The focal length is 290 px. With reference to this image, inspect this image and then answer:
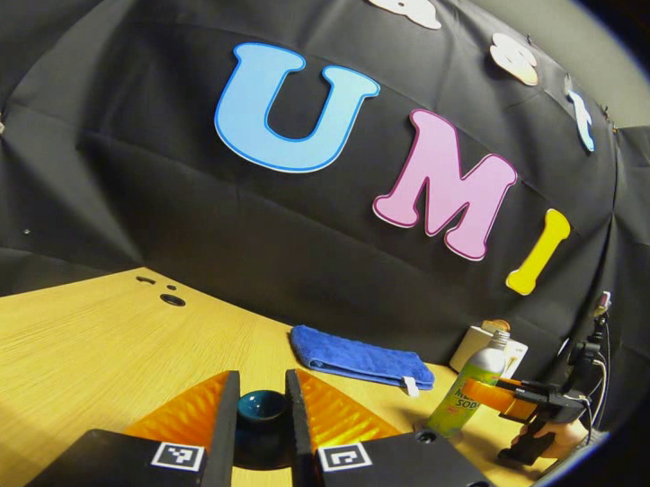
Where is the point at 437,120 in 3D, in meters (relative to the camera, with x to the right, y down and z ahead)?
(0.304, -0.350, 0.648)

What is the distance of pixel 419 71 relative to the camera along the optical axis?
63.2 cm

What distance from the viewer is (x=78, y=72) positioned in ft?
1.291

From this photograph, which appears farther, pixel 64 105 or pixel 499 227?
pixel 499 227

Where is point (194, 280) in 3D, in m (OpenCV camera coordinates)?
(-0.321, 0.107, 0.668)

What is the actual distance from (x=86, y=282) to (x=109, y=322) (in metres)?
0.158

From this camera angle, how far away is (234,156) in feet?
1.925

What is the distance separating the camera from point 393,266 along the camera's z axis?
2.259 feet

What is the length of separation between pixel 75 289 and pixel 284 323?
49.6cm

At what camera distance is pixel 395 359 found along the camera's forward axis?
59.8 cm

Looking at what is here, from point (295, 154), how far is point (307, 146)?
3.7cm

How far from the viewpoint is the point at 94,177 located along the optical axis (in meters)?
0.516

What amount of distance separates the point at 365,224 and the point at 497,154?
1.553ft

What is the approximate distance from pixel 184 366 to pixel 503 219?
32.57 inches

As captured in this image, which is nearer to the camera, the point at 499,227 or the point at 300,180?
the point at 300,180

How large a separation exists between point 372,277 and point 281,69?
1.982ft

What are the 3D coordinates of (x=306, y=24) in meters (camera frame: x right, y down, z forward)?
(-0.010, -0.669, 0.569)

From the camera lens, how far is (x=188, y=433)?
6.8 centimetres

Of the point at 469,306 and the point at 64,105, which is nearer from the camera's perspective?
the point at 64,105

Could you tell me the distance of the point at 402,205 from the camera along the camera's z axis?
2.159 feet

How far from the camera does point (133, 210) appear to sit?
0.579 meters
